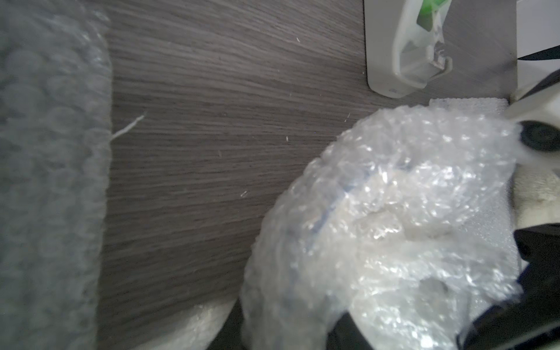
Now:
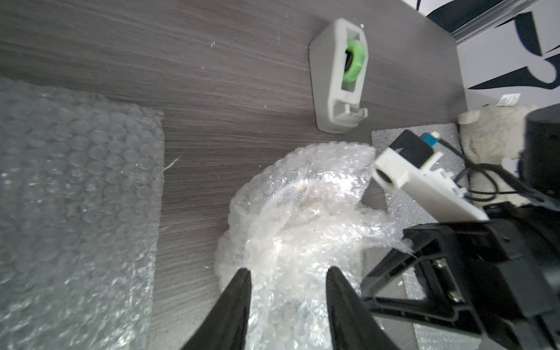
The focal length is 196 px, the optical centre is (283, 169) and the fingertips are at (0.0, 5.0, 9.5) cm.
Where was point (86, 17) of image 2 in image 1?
out of view
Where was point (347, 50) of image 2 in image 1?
out of view
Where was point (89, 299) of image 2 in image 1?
out of view
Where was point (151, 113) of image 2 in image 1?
[78, 11]
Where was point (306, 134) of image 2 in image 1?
[353, 93]
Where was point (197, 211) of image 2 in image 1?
[183, 213]
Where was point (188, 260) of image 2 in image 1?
[167, 300]
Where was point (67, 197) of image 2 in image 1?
out of view
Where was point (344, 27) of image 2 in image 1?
out of view
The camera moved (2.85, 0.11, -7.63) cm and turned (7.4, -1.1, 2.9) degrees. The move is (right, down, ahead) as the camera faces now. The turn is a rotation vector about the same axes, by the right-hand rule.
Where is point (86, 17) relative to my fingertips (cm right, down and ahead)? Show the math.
Match in image 1: out of view, so can't triangulate
Depth ~ 14.7 cm
Right of the camera ~ -14.9 cm
Down from the camera ~ -10.7 cm
From the fingertips = (right, down, depth) - fingertips = (-14.9, -10.7, 14.7) - (0.0, 5.0, 9.5) = (-14.9, -15.7, 5.2) cm
Between the fingers? no
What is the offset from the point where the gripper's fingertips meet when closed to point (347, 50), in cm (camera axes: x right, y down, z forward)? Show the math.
Match in image 1: out of view, so can't triangulate
Depth ~ 22.5 cm
Right of the camera ~ 7.3 cm
Down from the camera ~ -12.9 cm
From the fingertips = (right, down, depth) - fingertips = (7.3, -12.9, 22.5) - (0.0, 5.0, 9.5) = (7.3, -17.9, 13.0) cm
Between the fingers? no
